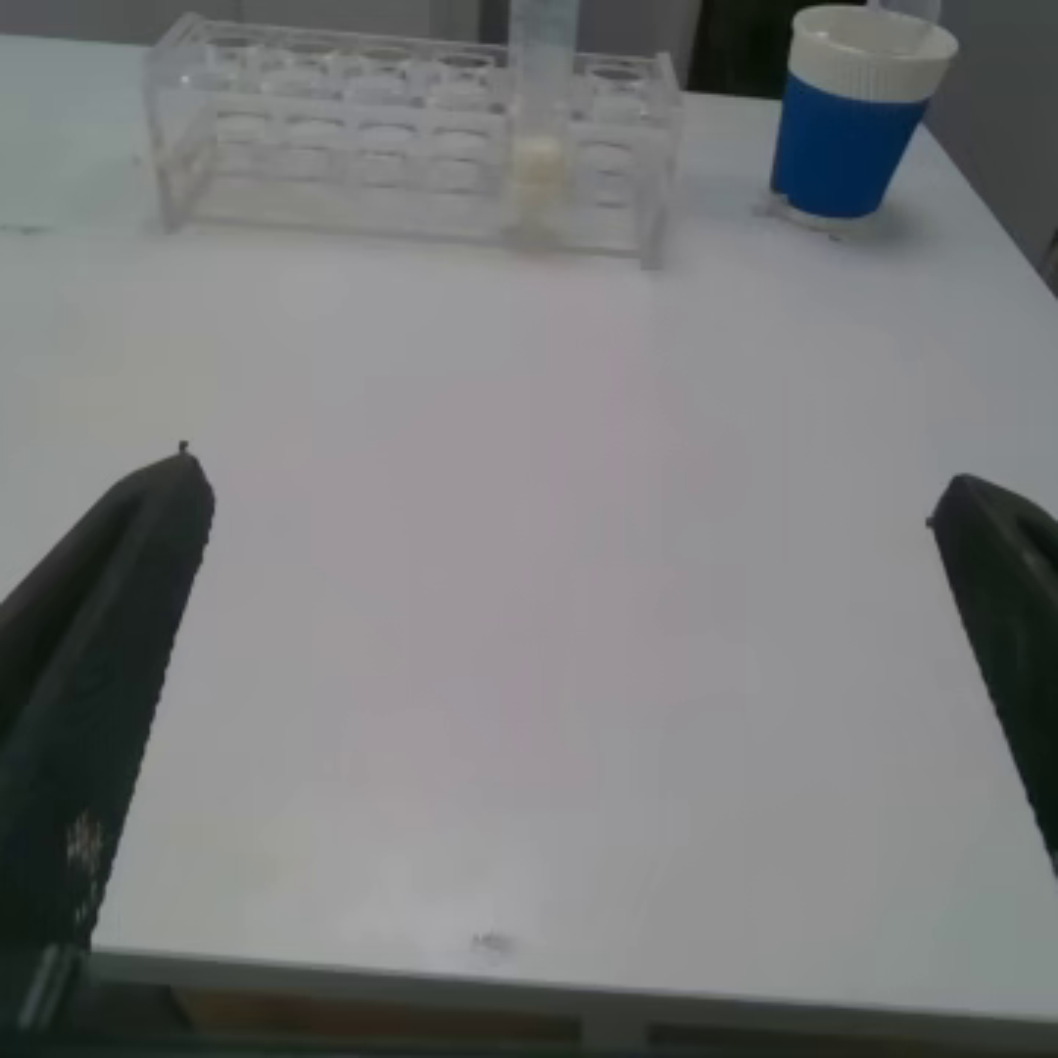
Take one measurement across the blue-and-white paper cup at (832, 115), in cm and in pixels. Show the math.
Physical size ~ 6.4 cm
Opposite edges: (782, 108), (915, 127)
Size in pixels = sqrt((915 - 782)**2 + (127 - 108)**2) = 134 px
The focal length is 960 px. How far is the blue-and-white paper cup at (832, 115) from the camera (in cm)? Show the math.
Distance = focal length * physical size / size in pixels = 960 * 6.4 / 134 = 45.9 cm
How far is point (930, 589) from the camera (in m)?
0.312
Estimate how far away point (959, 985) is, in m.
0.221
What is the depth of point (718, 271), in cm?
45.4
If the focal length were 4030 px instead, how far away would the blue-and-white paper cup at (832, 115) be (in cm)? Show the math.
Distance = focal length * physical size / size in pixels = 4030 * 6.4 / 134 = 192.5 cm
